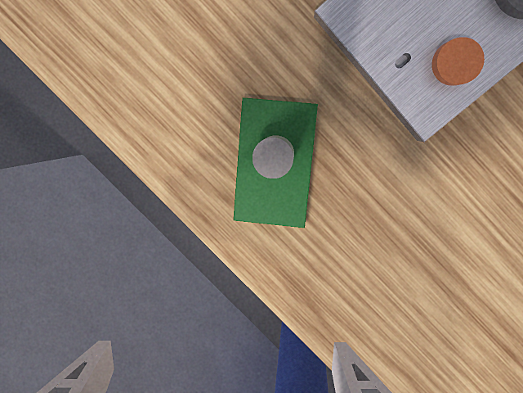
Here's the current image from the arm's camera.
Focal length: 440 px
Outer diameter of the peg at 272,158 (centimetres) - 2 centimeters
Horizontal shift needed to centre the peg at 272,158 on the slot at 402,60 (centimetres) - 8 centimeters
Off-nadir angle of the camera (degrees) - 12 degrees
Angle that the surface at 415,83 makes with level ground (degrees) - 0 degrees
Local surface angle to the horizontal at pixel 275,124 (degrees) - 0 degrees
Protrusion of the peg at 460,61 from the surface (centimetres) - 1 centimeter
